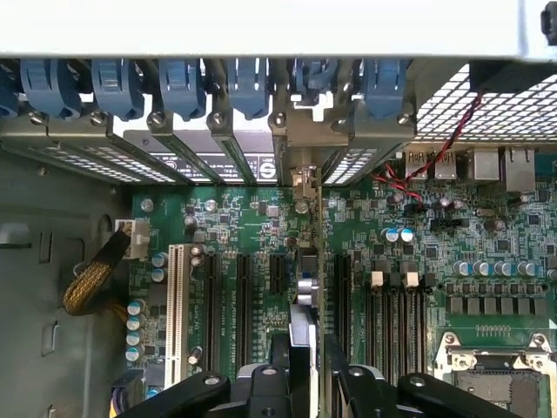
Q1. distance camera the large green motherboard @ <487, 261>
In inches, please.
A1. 8.6

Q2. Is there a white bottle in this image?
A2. No

